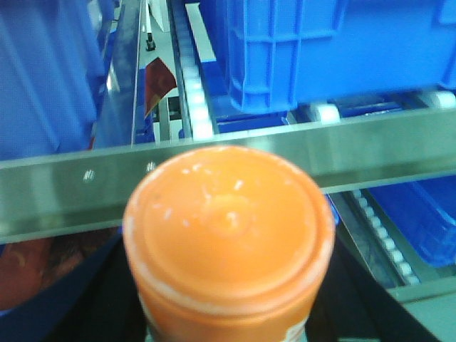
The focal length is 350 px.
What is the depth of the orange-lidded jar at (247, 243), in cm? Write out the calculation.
Physical size ≈ 4.8 cm
Endpoints: (124, 243), (333, 243)
Apparent size = 333 - 124 = 209 px
Depth = focal length * physical size / apparent size = 350 * 4.8 / 209 = 8.0 cm
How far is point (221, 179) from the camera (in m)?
0.092
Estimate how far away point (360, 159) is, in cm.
37.7
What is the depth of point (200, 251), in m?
0.078
